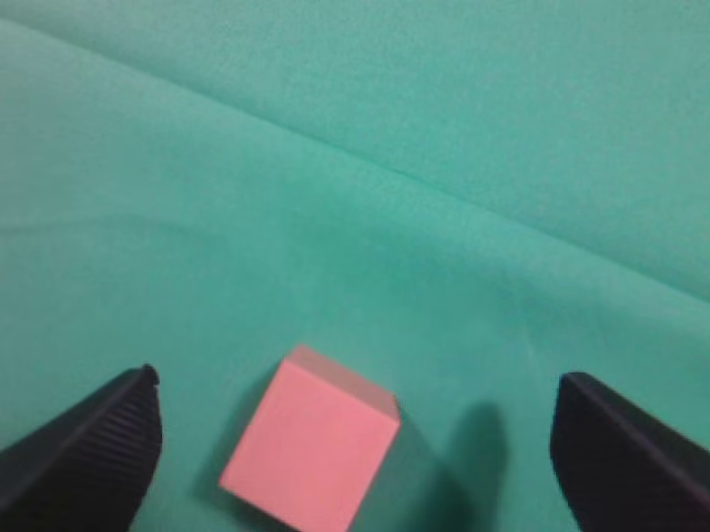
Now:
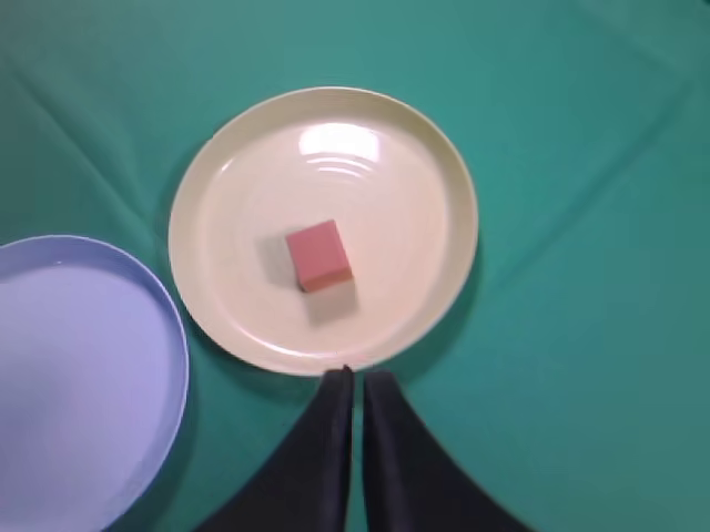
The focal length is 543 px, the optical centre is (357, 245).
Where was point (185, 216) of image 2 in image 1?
out of view
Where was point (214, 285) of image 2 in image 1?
out of view
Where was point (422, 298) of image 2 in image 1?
out of view
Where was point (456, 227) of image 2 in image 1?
out of view
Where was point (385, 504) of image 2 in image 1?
on the gripper
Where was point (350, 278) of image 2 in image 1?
out of view
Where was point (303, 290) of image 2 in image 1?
out of view
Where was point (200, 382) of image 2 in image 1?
out of view
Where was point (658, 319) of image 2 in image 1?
out of view
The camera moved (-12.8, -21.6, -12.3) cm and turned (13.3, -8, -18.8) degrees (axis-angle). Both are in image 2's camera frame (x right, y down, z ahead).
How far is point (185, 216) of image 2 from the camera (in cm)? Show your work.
Match in image 1: out of view, so can't triangulate
Depth by eye ≈ 36.5 cm
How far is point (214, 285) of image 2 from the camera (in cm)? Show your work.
Match in image 1: out of view, so can't triangulate
Depth by eye ≈ 35.4 cm
